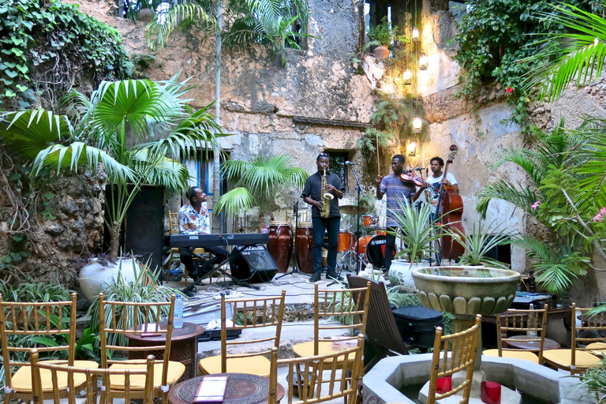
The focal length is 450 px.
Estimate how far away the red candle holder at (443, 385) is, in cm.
210.7
